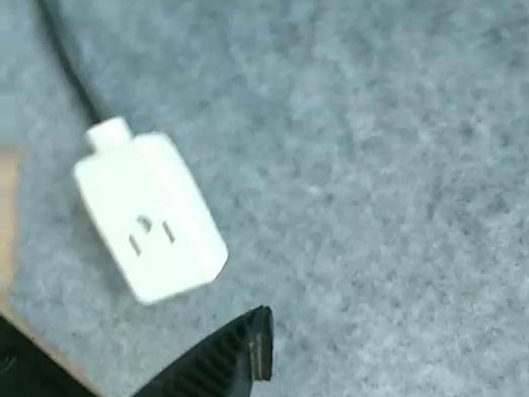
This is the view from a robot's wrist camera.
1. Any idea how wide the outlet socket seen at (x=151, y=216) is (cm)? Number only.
3.4
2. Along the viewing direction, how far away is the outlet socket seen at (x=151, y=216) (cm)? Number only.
14.3
